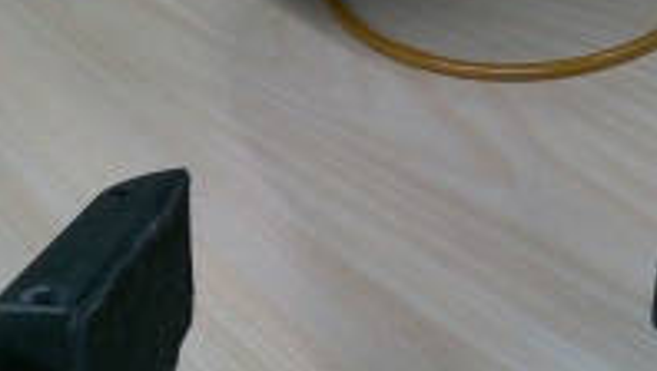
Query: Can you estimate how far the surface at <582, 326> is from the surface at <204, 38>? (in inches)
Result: approx. 7.0 inches
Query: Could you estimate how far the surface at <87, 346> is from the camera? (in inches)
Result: approx. 2.7 inches
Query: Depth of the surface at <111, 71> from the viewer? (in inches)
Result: approx. 10.9 inches
